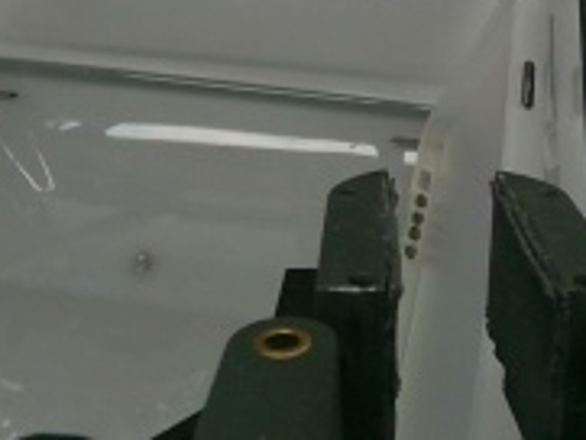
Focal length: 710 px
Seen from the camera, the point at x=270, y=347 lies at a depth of 7 centimeters.
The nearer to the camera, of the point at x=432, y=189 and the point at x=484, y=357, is the point at x=484, y=357.
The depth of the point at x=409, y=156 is 25 centimeters.
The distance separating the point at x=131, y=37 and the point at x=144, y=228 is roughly 9 centimeters.
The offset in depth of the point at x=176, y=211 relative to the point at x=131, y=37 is -5 centimeters.
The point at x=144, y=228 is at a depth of 24 centimeters.
